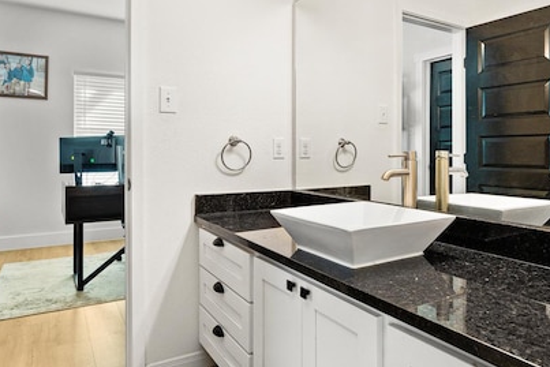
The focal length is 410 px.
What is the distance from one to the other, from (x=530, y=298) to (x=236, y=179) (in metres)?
1.48

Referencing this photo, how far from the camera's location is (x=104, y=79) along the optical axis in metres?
4.91

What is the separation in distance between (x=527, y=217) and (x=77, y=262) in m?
3.15

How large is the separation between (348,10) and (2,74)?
400 cm

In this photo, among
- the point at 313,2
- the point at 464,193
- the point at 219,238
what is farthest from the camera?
the point at 313,2

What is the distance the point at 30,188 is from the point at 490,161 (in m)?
4.65

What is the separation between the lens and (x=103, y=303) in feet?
9.99

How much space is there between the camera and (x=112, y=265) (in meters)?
4.02

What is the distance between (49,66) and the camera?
15.0ft

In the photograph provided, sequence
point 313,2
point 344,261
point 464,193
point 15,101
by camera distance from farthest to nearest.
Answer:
point 15,101 > point 313,2 > point 464,193 > point 344,261

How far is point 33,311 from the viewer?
2909 millimetres

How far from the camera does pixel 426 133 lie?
5.09 feet

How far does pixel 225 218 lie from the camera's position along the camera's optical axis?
76.7 inches

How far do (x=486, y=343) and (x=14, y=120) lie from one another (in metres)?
4.97

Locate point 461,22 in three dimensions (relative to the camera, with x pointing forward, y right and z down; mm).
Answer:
(1348, 638, -549)

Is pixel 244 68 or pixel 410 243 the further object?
pixel 244 68

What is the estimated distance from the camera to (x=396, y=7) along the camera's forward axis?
1.67 meters

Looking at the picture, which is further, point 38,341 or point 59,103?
point 59,103

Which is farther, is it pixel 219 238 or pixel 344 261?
pixel 219 238

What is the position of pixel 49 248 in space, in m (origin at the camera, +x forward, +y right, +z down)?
(4.59, -2.40, 0.69)

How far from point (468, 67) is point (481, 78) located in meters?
0.06

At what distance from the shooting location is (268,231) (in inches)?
64.9

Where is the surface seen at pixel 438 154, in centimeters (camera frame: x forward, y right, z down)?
(150, 61, -11)
